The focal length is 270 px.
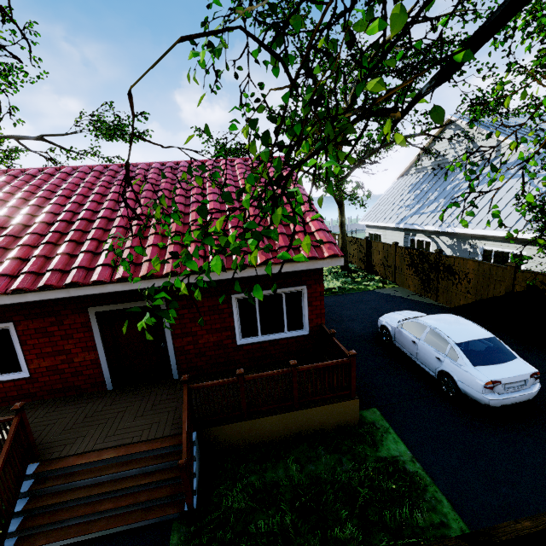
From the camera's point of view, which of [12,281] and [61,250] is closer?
[12,281]

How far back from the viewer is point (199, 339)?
23.5ft

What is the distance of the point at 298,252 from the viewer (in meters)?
6.75

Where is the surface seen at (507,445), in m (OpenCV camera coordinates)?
(4.69, 3.46, 5.47)

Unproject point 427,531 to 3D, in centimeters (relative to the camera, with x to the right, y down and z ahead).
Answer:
(239, 398, 421)

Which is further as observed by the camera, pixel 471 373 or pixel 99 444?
pixel 471 373

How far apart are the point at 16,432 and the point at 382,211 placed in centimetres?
2138

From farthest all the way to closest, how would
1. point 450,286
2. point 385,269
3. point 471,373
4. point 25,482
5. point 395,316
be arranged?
point 385,269 → point 450,286 → point 395,316 → point 471,373 → point 25,482

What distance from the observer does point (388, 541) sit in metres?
4.12

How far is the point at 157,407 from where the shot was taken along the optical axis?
621 centimetres

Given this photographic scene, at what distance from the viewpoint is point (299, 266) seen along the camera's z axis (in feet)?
21.5

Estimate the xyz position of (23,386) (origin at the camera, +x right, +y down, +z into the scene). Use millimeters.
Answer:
(-6070, 2770, 6641)

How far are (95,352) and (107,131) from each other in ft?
78.5

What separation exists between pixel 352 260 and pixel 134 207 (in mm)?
16988

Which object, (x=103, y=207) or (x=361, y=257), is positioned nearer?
(x=103, y=207)

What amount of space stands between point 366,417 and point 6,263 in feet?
29.2

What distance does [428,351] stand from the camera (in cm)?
743

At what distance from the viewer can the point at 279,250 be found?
22.0 ft

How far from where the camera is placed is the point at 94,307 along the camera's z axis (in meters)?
6.50

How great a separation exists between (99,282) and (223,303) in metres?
2.78

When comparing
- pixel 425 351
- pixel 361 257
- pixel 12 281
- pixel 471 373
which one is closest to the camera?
pixel 12 281

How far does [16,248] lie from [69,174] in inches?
175

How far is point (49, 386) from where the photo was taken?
22.1 feet
